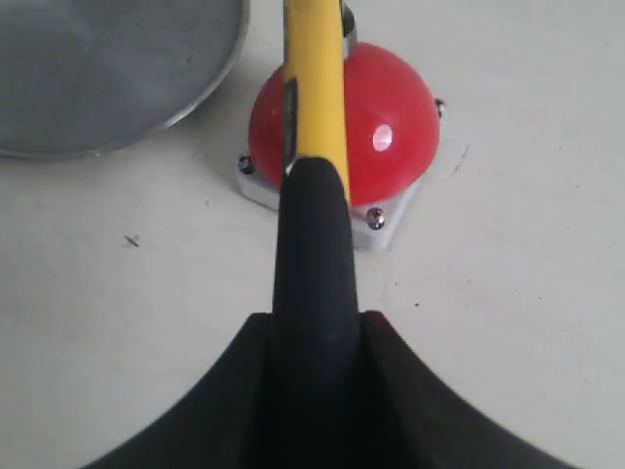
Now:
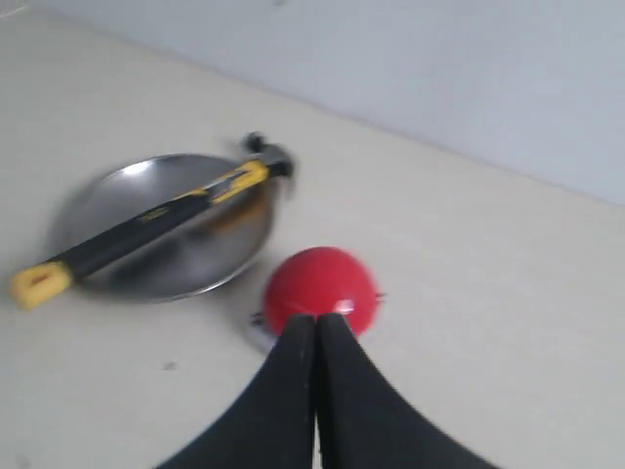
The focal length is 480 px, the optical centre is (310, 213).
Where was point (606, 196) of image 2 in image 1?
out of view
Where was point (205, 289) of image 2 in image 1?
[157, 129]
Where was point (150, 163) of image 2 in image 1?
out of view
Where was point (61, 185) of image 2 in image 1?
out of view
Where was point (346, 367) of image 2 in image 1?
on the gripper
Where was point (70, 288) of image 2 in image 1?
out of view
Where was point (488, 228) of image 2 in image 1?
out of view
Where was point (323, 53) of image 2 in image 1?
out of view
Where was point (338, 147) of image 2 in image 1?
out of view
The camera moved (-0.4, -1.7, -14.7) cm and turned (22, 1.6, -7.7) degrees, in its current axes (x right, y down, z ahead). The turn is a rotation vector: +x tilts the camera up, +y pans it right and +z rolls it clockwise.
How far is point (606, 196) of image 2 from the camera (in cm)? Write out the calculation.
In image 1: out of view, so can't triangulate
Depth by eye ~ 54.4 cm
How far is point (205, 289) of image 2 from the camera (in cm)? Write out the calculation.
In image 1: (157, 129)
Lens distortion: small
With the camera's turn undone = (157, 129) rotated by (-22, -1.6, 7.7) degrees = (142, 294)
Parallax in x = 142 - 205 = -63 px
Pixels from centre = 142 - 310 = -168 px
Depth = (focal length * move right - pixels from centre * move ahead) / parallax = (480 * (-0.4) - (-168) * (-14.7)) / (-63) = (-192 - 2469.6) / (-63) = -2661.6 / (-63) = 42.2 cm
